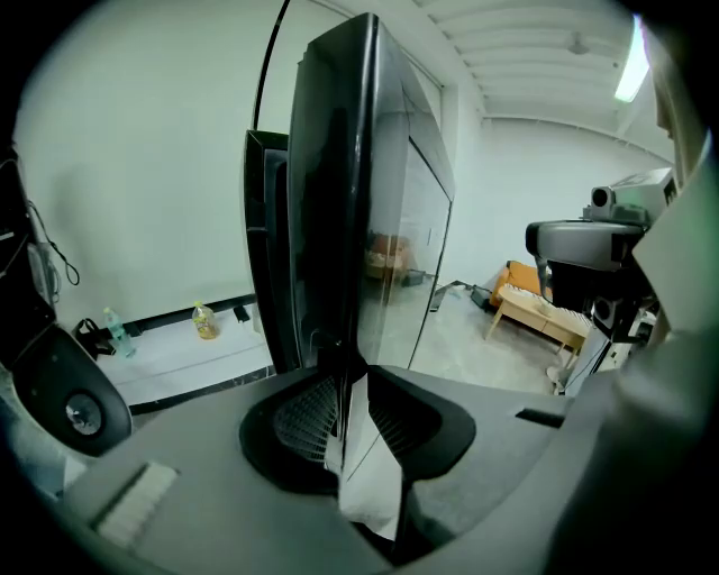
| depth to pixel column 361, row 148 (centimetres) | 6 |
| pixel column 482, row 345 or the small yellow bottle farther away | pixel column 482, row 345 |
